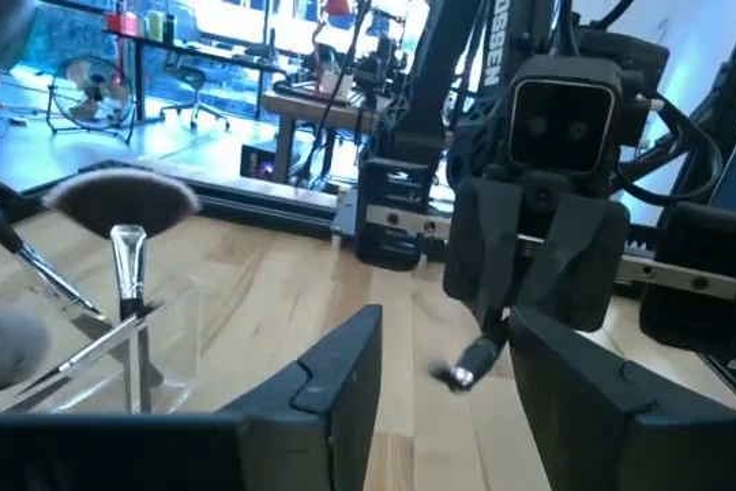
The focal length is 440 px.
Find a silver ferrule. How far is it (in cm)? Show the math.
Pixel: (126, 233)
Opposite edges: (128, 225), (128, 298)
Span in pixels = 298 − 225 = 73 px
Actual span ≈ 4.4 cm
Depth = focal length × actual span / span in pixels = 440 × 4.4 / 73 = 26.5 cm
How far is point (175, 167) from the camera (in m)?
0.687
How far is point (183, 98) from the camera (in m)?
4.028
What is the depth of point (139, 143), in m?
3.423
